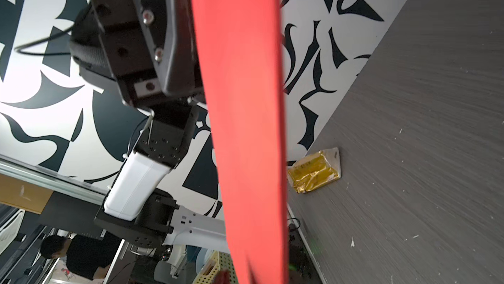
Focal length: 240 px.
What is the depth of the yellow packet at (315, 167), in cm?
61.1
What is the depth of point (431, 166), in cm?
43.3
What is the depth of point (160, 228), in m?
0.436
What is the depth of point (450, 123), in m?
0.430
